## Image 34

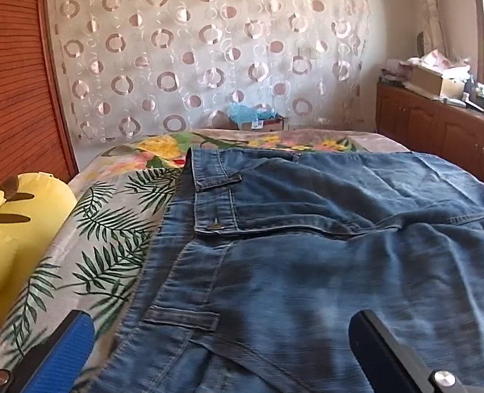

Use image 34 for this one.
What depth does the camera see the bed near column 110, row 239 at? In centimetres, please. 31.0 centimeters
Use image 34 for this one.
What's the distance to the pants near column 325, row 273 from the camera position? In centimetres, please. 23.2 centimeters
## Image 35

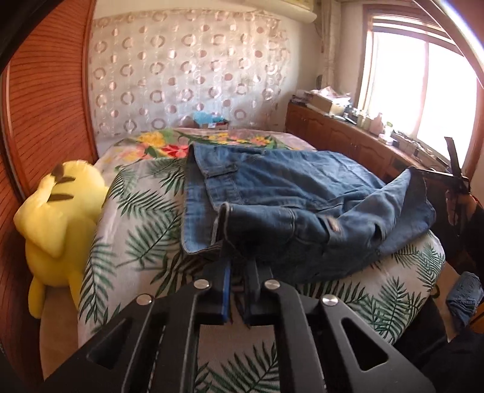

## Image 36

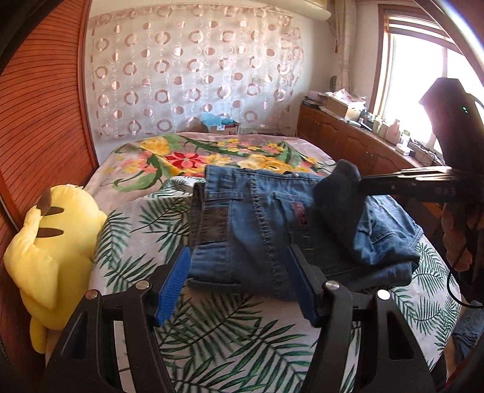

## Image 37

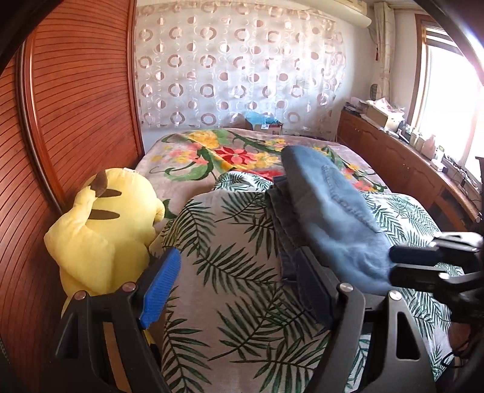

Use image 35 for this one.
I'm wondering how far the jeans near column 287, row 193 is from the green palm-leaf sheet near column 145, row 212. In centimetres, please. 22.0 centimeters
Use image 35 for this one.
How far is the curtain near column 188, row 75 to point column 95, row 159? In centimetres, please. 125.4 centimeters
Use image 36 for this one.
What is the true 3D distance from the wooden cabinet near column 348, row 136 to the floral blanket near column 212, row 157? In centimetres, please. 124.2 centimeters
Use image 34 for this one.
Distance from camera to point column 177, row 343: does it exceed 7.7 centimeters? Yes
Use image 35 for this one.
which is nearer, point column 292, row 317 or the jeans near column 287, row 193 Point column 292, row 317
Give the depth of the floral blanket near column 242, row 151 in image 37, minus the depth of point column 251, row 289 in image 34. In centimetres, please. 85.1 centimeters
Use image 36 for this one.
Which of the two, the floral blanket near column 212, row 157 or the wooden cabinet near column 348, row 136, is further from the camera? The wooden cabinet
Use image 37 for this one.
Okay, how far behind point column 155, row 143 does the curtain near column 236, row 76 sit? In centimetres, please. 46.0 centimeters
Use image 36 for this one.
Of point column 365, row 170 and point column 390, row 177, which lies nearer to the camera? Point column 390, row 177
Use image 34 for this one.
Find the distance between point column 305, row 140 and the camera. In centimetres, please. 140.4 centimeters
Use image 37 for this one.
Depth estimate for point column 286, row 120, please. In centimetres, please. 181.1 centimeters
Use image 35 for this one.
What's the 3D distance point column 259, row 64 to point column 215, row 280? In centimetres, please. 220.2 centimeters
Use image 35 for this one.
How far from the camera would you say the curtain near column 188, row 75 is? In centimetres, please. 150.6 centimeters
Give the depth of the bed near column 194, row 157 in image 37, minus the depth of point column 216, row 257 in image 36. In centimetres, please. 68.4 centimeters
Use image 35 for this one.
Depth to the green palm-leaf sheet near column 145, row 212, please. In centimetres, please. 24.8 centimeters
